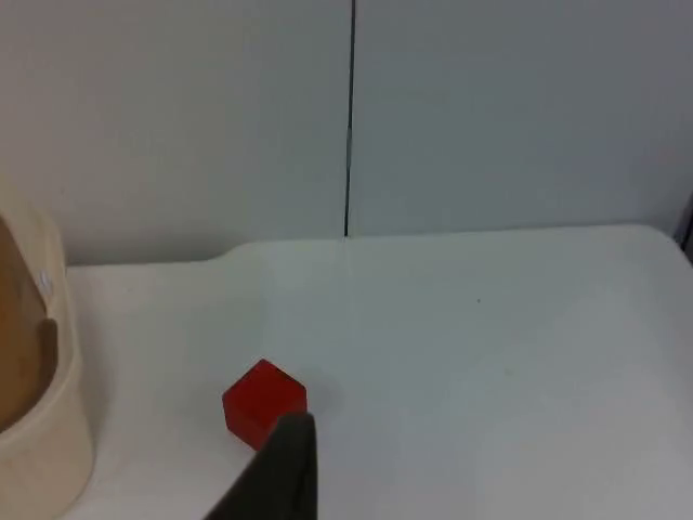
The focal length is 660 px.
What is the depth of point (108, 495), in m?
0.505
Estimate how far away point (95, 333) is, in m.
0.626
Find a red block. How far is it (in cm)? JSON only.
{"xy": [265, 394], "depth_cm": 52.4}
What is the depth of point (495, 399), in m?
0.584
